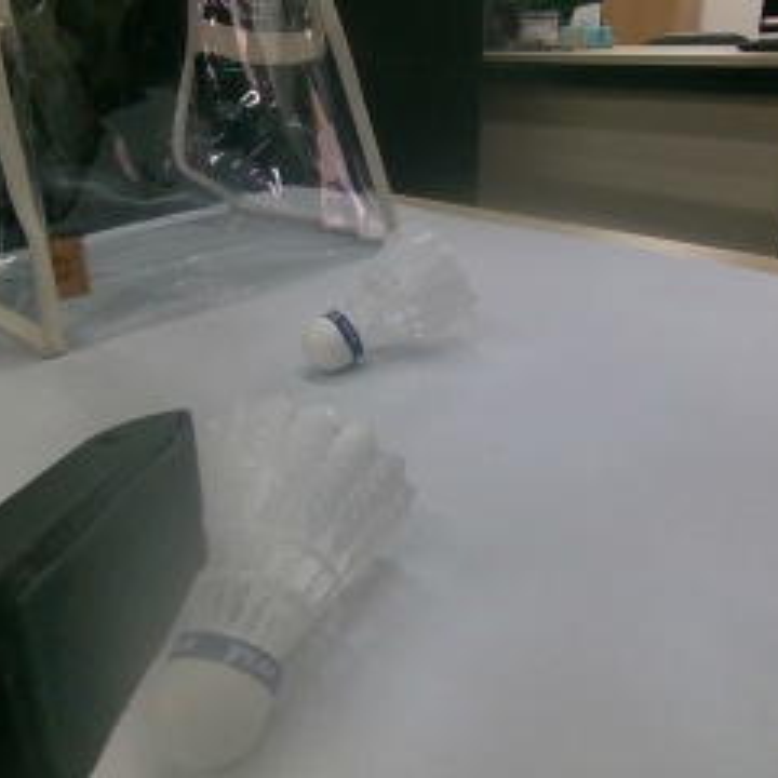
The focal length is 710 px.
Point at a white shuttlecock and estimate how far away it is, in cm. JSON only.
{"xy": [316, 494], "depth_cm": 18.1}
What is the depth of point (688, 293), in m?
0.410
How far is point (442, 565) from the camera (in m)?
0.214
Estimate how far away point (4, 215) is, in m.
0.365
